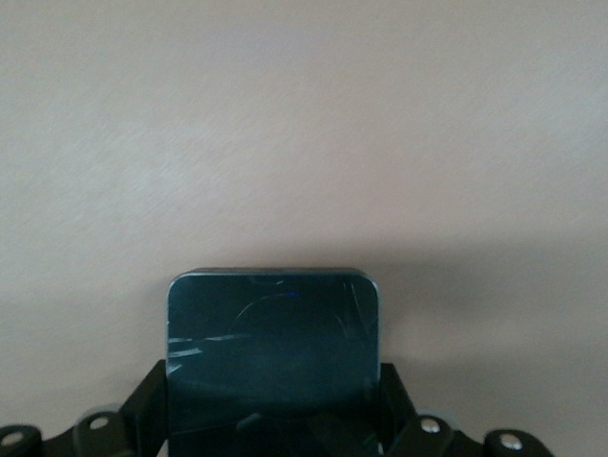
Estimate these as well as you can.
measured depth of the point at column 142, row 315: 16.2 centimeters
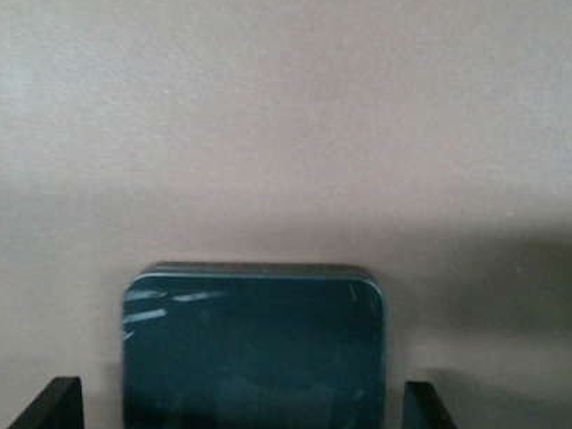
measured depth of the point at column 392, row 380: 16.3 centimeters
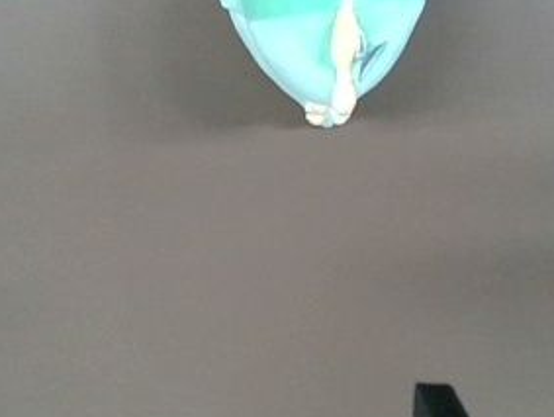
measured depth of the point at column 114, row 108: 57.5 centimeters
